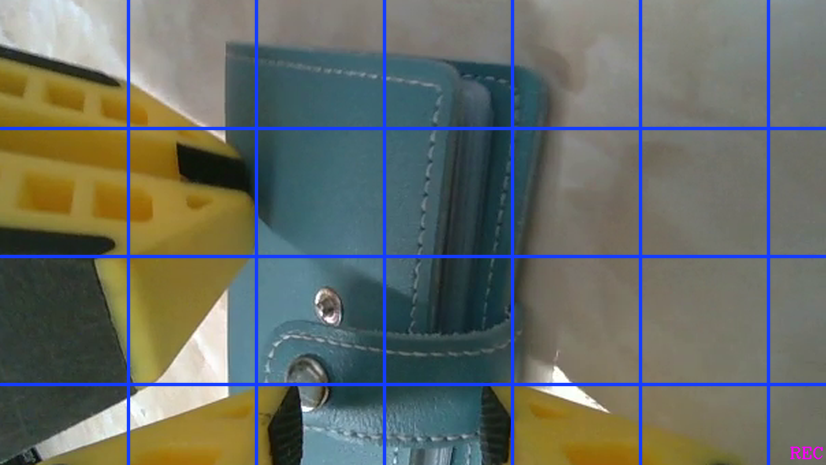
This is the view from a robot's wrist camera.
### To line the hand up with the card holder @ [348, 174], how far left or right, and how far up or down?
0.3 in to the left, 1.3 in up

